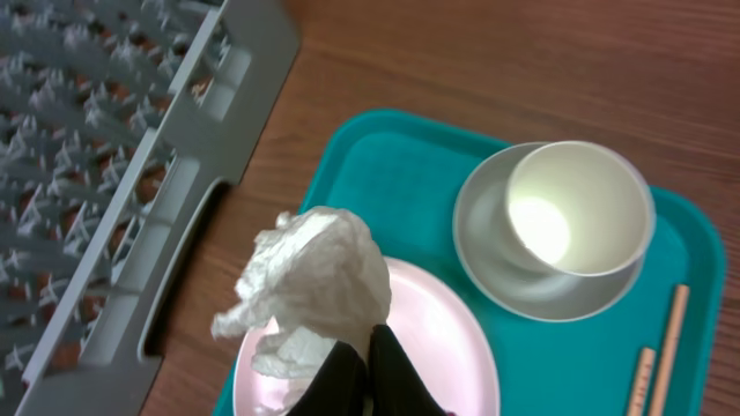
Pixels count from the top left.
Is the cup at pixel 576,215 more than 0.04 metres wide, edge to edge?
yes
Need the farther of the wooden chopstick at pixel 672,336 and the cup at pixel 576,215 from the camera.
the wooden chopstick
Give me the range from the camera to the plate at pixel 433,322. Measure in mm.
274 millimetres
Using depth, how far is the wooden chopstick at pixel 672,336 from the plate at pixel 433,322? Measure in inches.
6.5 inches
